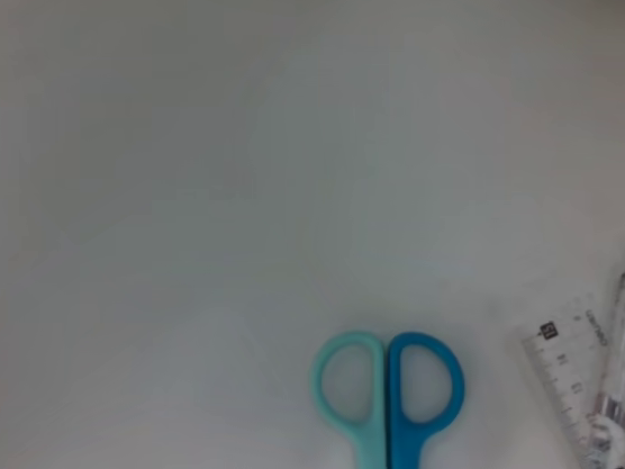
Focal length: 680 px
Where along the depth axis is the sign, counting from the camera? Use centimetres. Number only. Not in view
